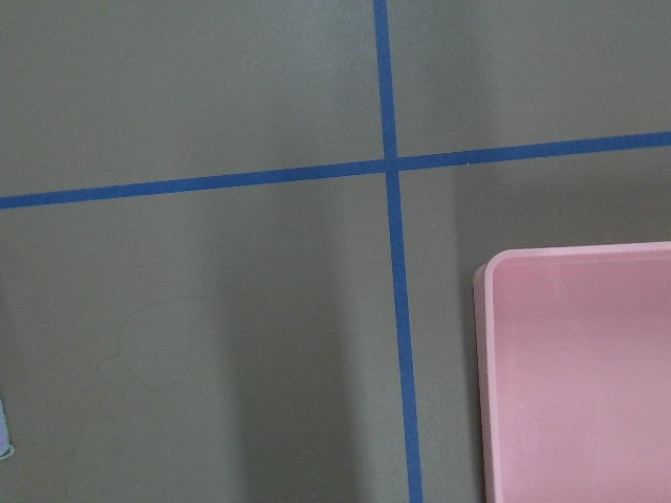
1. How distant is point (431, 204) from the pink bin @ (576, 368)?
Approx. 15.8 cm.
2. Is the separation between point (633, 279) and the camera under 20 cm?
No.
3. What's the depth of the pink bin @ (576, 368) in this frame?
Approx. 35.1 cm.
